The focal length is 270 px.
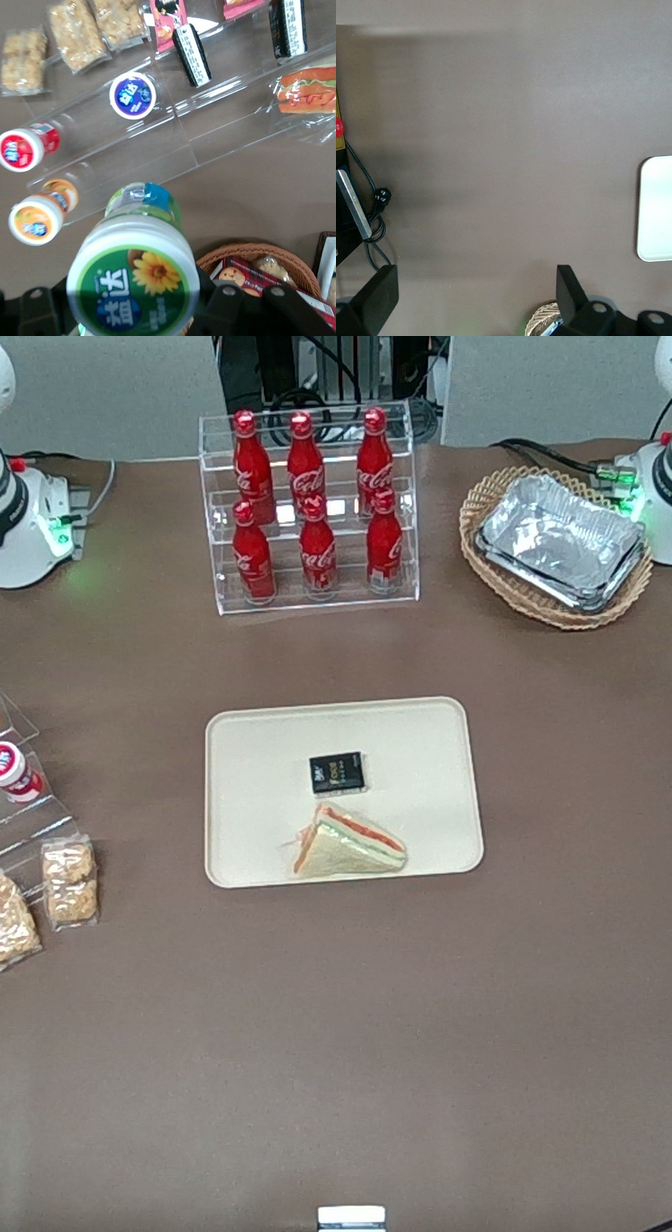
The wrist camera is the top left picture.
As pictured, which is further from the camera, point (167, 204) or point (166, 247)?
point (167, 204)

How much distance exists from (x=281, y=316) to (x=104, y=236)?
70 millimetres

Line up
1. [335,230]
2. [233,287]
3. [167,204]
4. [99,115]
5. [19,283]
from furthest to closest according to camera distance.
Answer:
[19,283] > [335,230] > [99,115] > [167,204] > [233,287]

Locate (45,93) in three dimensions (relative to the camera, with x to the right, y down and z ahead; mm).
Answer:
(-221, -134, 475)

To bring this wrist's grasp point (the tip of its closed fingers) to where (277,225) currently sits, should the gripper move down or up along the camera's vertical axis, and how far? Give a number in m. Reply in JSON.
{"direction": "down", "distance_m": 0.064}

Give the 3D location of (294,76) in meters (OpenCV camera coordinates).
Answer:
(0.141, -0.102, 0.303)

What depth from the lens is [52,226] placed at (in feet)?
0.980

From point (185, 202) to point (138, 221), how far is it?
42.9cm

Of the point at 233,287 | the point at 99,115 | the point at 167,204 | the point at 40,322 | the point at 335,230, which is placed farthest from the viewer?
the point at 335,230

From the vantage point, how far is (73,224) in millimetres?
554

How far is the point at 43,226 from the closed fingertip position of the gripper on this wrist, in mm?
191

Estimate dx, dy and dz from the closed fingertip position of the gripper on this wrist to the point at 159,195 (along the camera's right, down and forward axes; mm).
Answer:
(9, -36, 14)

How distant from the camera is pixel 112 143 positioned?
50.3 cm

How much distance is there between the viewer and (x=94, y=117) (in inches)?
19.26

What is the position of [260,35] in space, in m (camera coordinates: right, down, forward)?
(0.152, -0.220, 0.448)

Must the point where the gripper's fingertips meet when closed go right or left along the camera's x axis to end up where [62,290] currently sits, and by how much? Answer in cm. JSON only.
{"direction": "left", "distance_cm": 2.8}

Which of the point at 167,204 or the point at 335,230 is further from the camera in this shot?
the point at 335,230

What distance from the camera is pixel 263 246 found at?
53.5 centimetres

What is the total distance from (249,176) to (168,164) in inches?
6.24

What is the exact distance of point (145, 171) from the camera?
1.704 feet

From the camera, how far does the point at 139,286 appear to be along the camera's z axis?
0.356ft

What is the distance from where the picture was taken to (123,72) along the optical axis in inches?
18.34

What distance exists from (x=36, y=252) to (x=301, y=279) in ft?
1.824

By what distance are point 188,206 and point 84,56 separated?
0.329 metres

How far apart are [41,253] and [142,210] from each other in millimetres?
544

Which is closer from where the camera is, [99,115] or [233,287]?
[233,287]

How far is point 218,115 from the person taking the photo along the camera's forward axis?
0.488m
